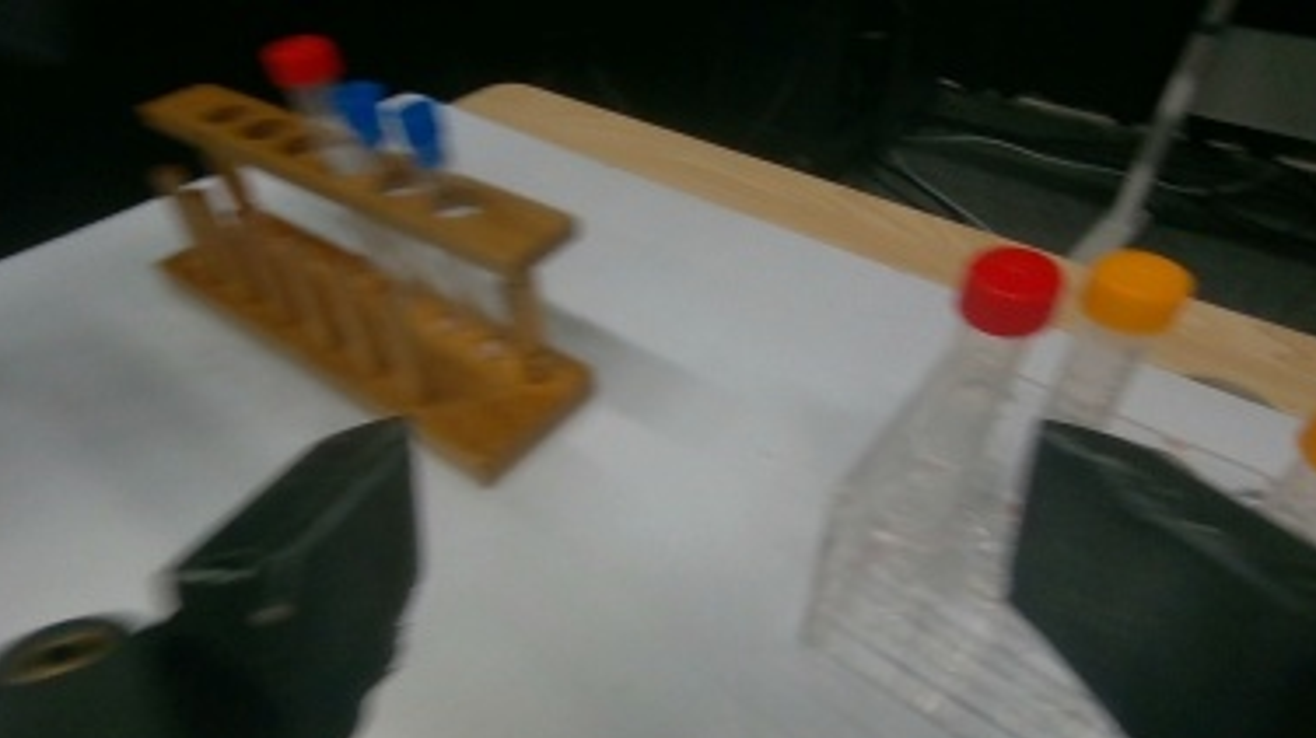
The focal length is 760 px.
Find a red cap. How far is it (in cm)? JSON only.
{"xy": [1013, 278], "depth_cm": 16.4}
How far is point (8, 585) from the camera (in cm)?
26.9
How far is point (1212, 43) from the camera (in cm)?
126.0
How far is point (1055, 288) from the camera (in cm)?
16.2
